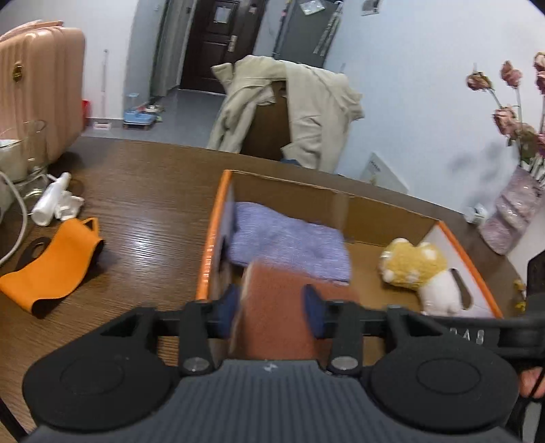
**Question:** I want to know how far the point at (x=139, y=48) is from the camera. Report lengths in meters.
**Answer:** Around 1.88 m.

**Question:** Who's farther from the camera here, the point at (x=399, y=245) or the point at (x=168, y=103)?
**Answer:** The point at (x=168, y=103).

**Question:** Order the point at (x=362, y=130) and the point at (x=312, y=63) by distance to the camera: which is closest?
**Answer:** The point at (x=362, y=130).

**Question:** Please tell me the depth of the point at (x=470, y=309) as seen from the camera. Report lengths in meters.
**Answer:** Around 0.24 m.

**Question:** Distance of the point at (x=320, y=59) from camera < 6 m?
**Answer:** Yep.

